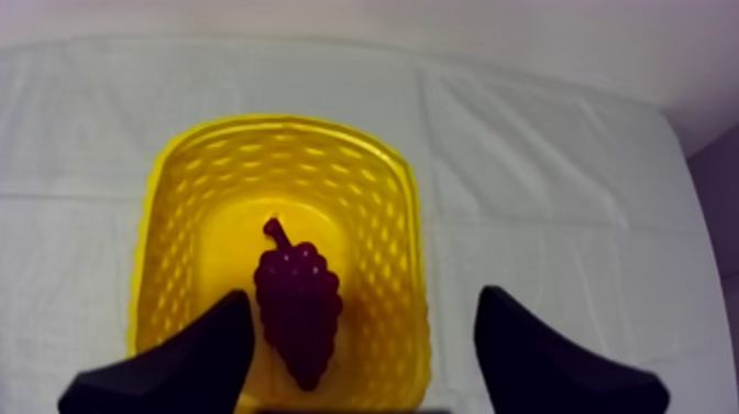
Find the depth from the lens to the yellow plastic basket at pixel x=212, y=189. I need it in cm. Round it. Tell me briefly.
Around 32 cm.
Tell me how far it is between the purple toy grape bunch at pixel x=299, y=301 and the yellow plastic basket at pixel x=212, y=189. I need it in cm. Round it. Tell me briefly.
Straight line: 11 cm.
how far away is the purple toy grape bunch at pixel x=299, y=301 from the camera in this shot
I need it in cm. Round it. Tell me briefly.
That's 30 cm.
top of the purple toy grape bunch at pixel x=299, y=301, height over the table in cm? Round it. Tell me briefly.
It reaches 4 cm.
